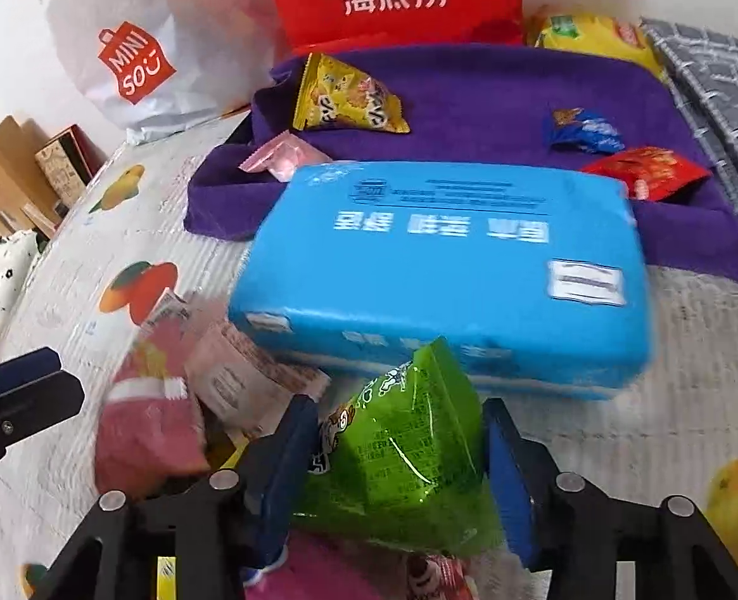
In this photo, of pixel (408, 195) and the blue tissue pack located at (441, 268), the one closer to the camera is the blue tissue pack located at (441, 268).
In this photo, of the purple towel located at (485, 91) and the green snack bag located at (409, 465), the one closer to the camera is the green snack bag.
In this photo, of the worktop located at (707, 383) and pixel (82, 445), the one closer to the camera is the worktop located at (707, 383).
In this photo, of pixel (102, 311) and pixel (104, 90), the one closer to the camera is pixel (102, 311).
